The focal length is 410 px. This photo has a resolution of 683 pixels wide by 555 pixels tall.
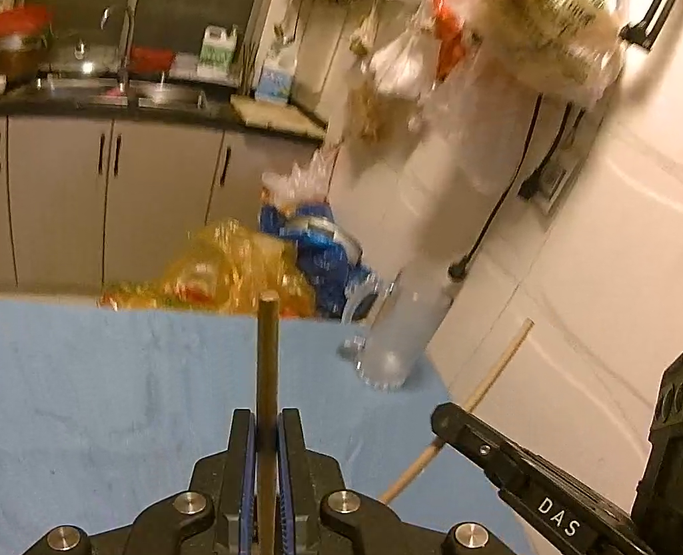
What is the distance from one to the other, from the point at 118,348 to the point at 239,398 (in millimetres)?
156

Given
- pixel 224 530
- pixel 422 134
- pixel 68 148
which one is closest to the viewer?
pixel 224 530

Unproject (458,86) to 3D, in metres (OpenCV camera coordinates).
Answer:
(0.195, -0.301, 0.585)

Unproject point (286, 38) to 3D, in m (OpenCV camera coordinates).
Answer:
(-0.184, -0.999, 1.487)

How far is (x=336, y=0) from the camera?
4.189 feet

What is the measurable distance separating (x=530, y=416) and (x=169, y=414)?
53.0 centimetres

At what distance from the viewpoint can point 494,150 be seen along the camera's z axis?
624 mm

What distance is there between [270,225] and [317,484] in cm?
95.8

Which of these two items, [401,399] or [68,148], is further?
[68,148]

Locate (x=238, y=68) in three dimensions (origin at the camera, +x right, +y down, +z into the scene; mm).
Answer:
(-412, -933, 1600)

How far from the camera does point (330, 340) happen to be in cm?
58.4

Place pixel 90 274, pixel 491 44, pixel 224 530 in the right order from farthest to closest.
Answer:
pixel 90 274, pixel 491 44, pixel 224 530

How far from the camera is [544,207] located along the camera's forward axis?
595 millimetres

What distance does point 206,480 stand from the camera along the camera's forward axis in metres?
0.082

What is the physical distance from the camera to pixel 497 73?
22.60 inches

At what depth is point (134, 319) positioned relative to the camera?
0.469 meters

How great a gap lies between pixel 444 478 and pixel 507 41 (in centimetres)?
57.4

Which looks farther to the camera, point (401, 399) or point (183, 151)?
point (183, 151)

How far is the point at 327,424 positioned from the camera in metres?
0.454

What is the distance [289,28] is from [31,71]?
106.1cm

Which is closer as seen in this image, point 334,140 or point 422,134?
point 422,134

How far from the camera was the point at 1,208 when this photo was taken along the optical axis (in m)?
1.032

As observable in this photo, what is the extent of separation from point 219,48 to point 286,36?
29.6cm
